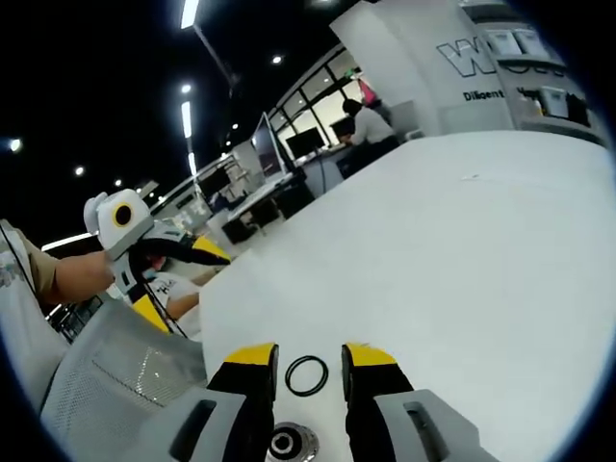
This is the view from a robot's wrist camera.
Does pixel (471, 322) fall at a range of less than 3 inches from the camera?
no
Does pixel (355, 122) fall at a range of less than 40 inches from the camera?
no
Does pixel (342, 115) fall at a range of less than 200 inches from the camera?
yes
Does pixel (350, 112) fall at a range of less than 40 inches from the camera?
no
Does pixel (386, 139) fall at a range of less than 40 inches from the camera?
no
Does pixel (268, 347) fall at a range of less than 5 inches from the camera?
yes
